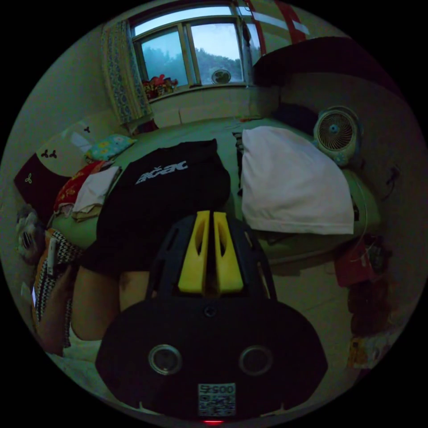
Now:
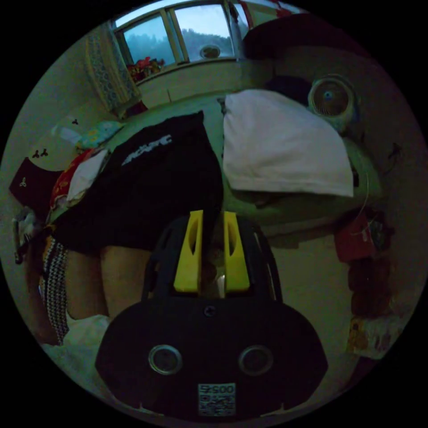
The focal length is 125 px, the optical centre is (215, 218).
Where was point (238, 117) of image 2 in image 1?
[256, 158]
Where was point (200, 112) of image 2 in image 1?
[214, 140]
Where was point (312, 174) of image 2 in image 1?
[320, 217]
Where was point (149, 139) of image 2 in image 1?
[163, 161]
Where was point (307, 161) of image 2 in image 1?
[316, 205]
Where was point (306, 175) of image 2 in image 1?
[314, 218]
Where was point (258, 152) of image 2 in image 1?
[274, 195]
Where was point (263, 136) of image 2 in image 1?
[279, 180]
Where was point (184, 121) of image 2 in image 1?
[198, 148]
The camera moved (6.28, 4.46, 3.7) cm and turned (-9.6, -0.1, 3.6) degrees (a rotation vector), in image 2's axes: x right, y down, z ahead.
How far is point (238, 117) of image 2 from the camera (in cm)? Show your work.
In image 1: (256, 158)
Lens distortion: too large to triangulate
Depth by eye ≈ 38.1 cm
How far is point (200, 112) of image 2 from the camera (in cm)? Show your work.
In image 1: (214, 140)
Lens distortion: too large to triangulate
Depth by eye ≈ 77.7 cm
